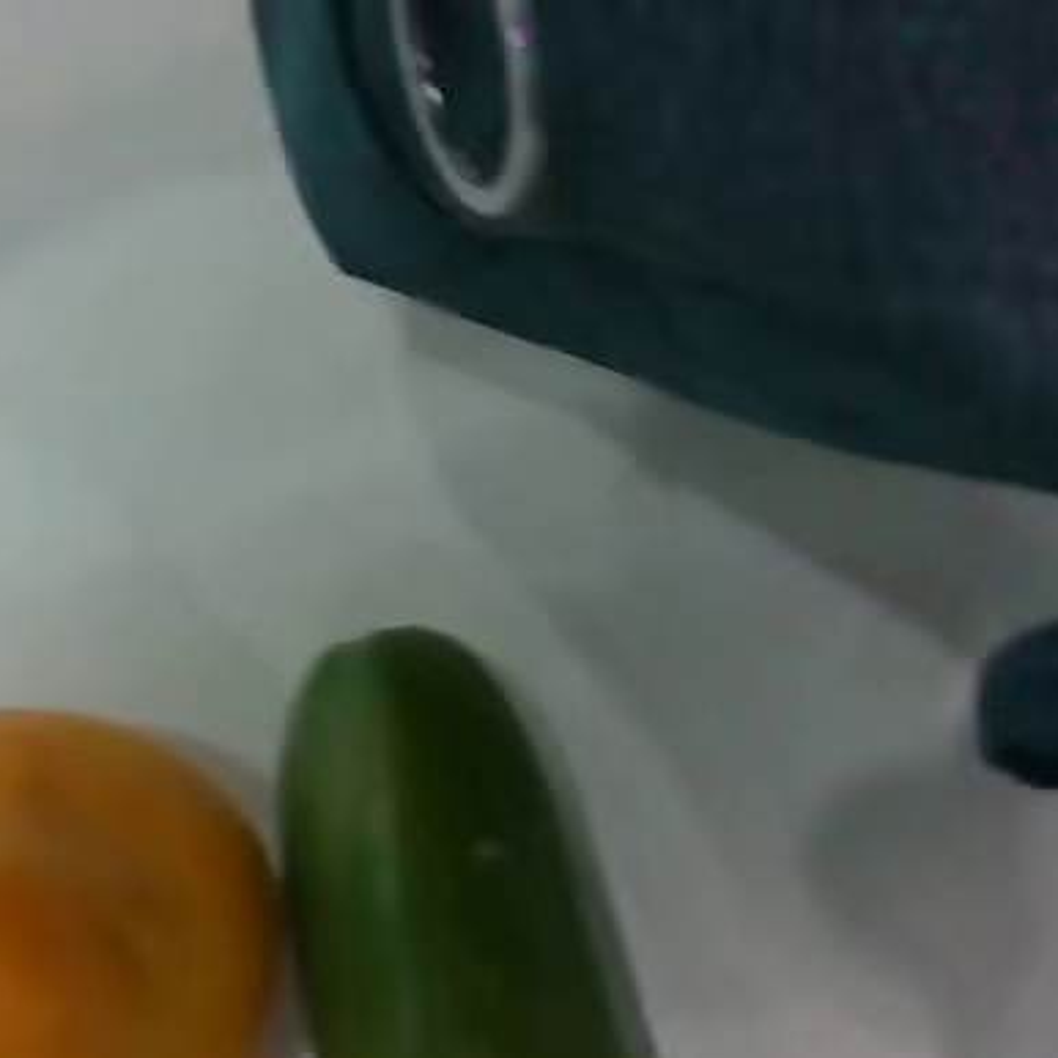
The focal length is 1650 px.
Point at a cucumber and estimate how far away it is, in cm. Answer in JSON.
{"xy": [483, 1056], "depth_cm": 21.8}
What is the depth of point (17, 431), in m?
0.282
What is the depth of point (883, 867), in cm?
26.0
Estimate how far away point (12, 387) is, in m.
0.284
